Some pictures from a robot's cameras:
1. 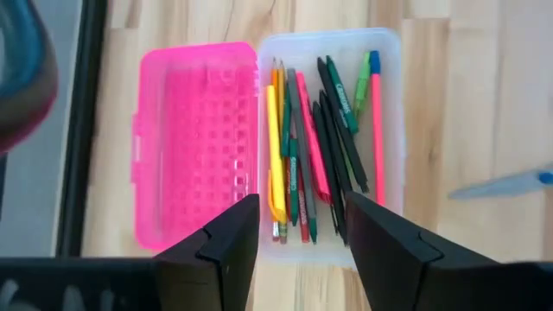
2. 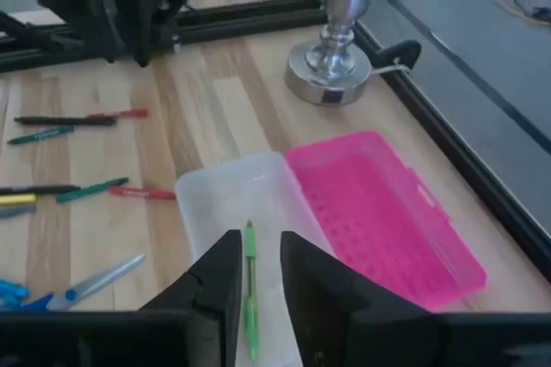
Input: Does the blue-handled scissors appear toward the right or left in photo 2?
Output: left
